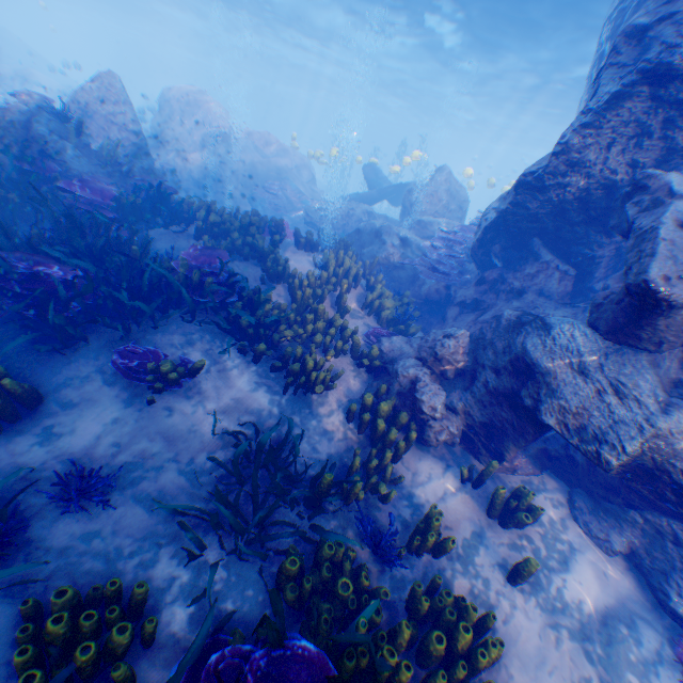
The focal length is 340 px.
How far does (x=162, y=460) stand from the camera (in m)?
4.62

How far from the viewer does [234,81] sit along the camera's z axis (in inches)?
3031

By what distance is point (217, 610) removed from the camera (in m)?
3.54

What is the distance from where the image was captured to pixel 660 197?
4492 millimetres

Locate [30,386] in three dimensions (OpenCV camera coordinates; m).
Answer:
(-4.04, 0.59, 4.43)

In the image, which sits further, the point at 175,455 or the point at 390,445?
the point at 390,445

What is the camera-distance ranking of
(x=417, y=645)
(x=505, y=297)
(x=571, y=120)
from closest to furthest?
(x=417, y=645), (x=505, y=297), (x=571, y=120)

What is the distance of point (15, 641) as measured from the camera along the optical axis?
2748mm

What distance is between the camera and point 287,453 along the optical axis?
5.37 metres

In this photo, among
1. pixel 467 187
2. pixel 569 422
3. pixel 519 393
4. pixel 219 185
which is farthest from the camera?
pixel 467 187

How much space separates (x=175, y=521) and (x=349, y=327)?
4.89 meters

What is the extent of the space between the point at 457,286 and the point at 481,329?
9.11 feet

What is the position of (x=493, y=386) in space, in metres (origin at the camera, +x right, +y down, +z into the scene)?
(2.53, 0.75, 5.68)

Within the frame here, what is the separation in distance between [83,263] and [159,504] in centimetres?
399

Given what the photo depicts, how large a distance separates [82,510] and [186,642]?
6.17 feet

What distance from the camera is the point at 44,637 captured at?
268cm

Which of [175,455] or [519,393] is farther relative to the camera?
[519,393]

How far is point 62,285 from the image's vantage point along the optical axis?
16.5ft

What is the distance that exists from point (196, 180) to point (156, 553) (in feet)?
58.8

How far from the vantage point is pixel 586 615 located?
14.8 feet

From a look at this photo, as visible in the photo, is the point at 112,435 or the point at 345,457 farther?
the point at 345,457

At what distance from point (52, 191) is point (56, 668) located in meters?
9.28

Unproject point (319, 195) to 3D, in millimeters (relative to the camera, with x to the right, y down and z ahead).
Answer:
(-1327, -8838, 20719)
